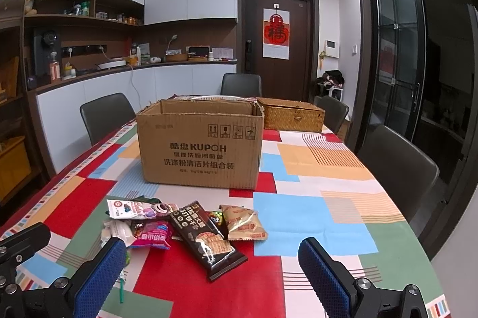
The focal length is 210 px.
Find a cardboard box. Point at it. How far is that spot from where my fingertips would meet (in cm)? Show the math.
Where the fingertips would meet: at (214, 234), depth ≈ 12.9 cm
Cardboard box: at (191, 142), depth ≈ 36.9 cm
Ahead = object depth − fingertip depth = 36.9 − 12.9 = 24.0 cm
Right of the fingertips ≈ -3.8 cm
Down from the fingertips ≈ -9.7 cm
Straight-line distance = √(ahead² + right² + down²) = √(24.0² + (-3.8)² + (-9.7)²) = 26.2 cm
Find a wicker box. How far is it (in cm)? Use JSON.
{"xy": [281, 113], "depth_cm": 70.7}
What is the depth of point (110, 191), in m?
0.410
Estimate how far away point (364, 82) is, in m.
1.464
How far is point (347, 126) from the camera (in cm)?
184.0
